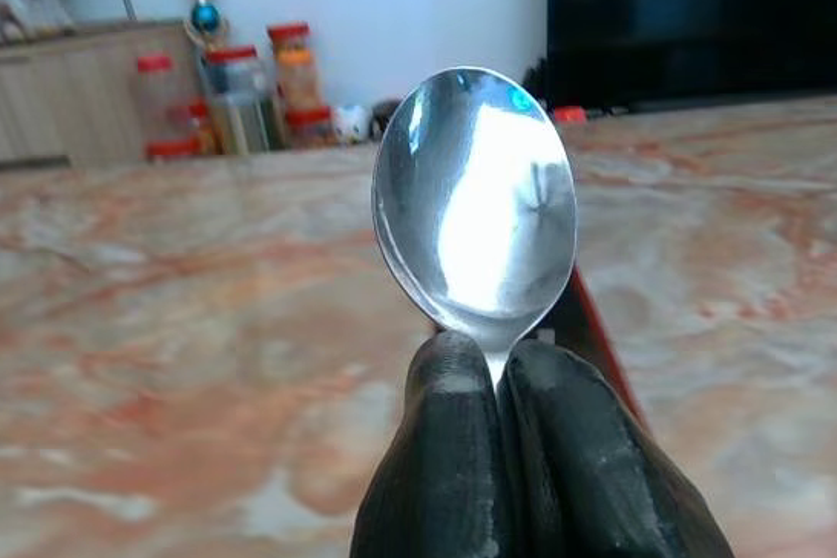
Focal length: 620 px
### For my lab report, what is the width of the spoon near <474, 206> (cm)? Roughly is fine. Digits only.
5

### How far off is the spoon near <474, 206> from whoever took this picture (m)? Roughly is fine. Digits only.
0.12

